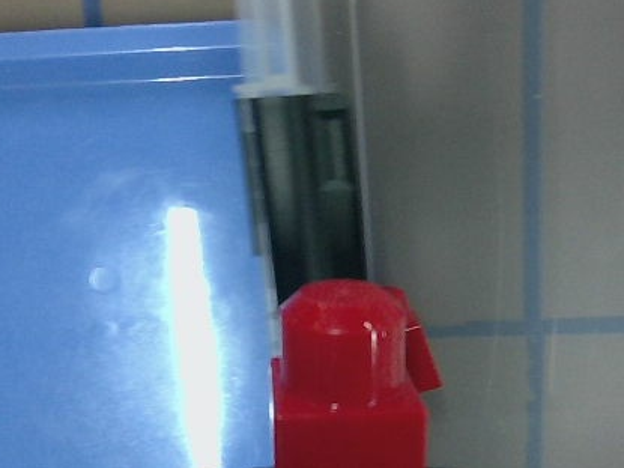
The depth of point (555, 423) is forty-two centimetres.
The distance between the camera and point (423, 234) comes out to forty centimetres.
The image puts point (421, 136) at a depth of thirty-nine centimetres.
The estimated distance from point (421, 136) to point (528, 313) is twelve centimetres.
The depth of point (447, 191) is thirty-nine centimetres.
